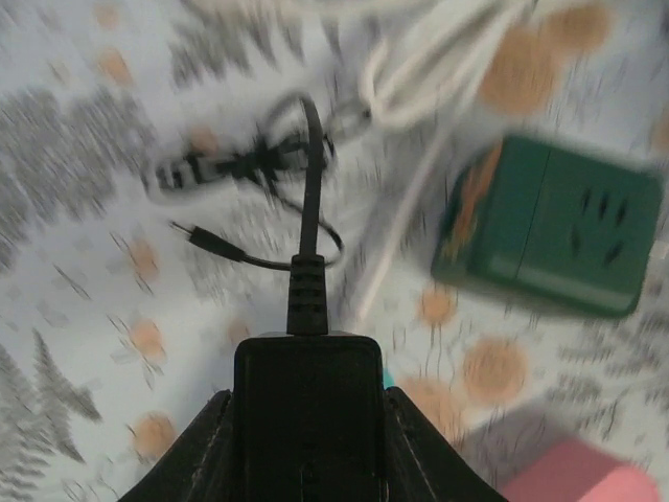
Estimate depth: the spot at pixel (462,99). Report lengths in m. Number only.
0.212

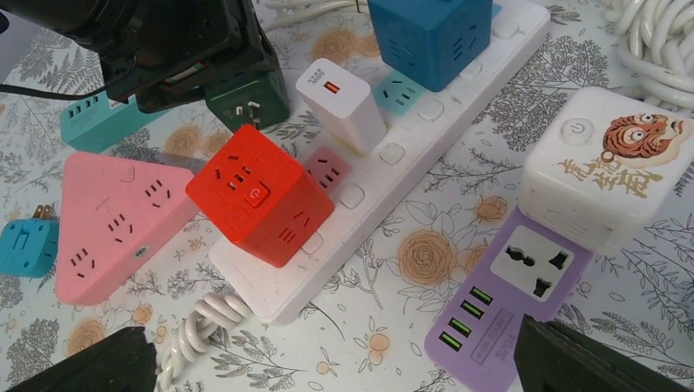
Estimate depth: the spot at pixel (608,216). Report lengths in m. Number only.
0.174

